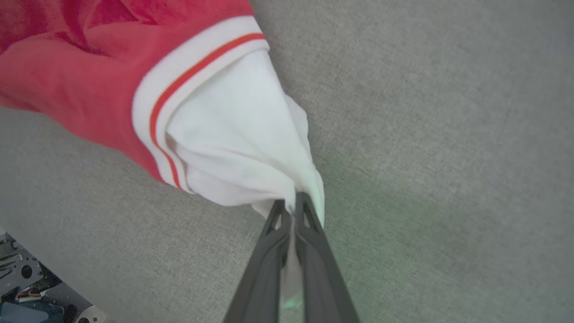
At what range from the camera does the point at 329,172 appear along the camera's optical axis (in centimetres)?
14.4

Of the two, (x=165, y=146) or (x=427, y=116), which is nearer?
(x=165, y=146)

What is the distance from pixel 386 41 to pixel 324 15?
0.047 metres

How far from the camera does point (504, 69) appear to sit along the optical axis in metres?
0.148

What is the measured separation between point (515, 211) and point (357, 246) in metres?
0.106

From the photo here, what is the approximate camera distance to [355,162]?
5.65 inches

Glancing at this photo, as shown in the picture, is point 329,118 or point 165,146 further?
point 329,118

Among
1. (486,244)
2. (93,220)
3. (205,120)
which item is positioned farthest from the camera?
(93,220)

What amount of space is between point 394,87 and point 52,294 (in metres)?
0.596

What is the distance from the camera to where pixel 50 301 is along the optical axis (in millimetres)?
358

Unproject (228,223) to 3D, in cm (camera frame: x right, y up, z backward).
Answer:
(-3.9, -4.2, -14.9)

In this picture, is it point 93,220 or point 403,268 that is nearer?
point 403,268

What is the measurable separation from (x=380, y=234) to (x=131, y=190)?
17.4 cm

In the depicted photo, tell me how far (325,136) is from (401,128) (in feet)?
0.164

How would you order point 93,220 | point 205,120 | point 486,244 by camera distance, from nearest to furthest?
1. point 205,120
2. point 486,244
3. point 93,220

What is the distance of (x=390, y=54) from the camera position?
5.90 inches

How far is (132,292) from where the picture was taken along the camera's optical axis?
0.529ft

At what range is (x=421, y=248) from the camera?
13.8 cm

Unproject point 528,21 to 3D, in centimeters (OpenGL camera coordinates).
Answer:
(18.3, 10.5, -15.4)

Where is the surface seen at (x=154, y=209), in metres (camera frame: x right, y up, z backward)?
(-0.093, -0.035, -0.156)

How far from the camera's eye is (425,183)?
141 mm

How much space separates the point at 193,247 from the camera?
0.153 meters

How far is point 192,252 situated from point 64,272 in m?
0.123
